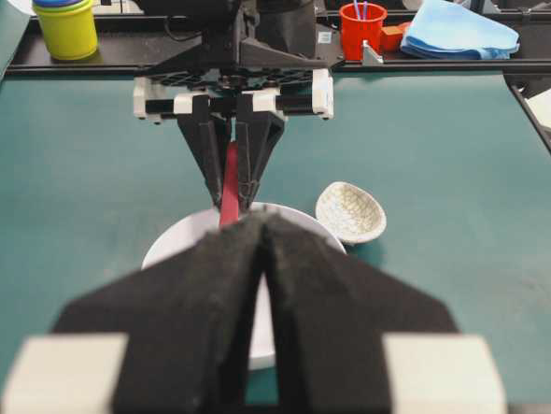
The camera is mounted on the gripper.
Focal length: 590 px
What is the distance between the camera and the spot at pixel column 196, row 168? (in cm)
64cm.

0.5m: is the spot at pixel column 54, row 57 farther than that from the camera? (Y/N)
Y.

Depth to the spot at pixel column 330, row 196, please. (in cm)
57cm.

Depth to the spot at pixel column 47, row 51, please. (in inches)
34in.

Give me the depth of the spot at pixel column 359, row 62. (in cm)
82cm.

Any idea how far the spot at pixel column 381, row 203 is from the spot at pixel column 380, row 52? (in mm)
346mm.

